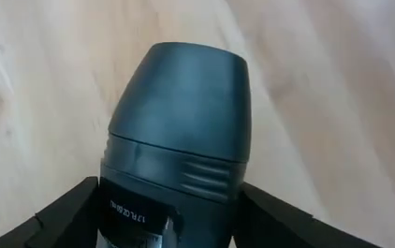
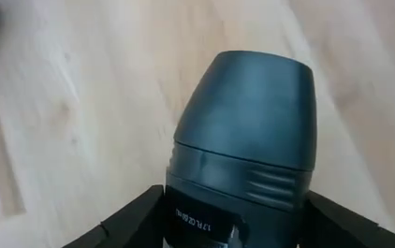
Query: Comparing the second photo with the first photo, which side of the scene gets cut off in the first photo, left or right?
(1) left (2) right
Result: (1)
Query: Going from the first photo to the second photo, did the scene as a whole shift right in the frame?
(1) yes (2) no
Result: (1)
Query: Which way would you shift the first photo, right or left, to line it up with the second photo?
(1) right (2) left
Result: (1)
